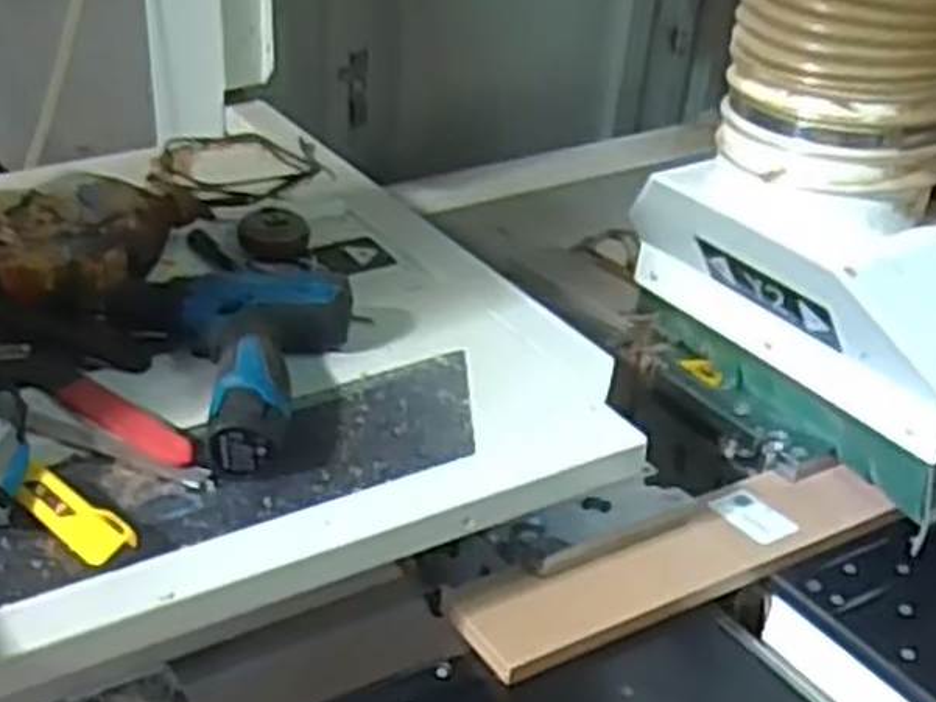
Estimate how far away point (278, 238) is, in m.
1.002
